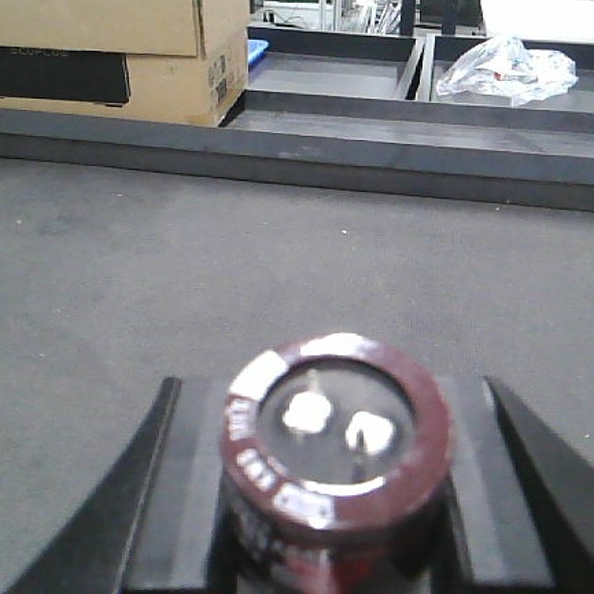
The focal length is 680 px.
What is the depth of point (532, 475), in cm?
8.6
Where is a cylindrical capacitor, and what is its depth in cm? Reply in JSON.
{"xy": [338, 435], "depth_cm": 8.7}
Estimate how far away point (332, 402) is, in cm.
9.0
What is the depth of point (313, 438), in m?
0.09
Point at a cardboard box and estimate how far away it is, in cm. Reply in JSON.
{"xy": [103, 25], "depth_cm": 90.5}
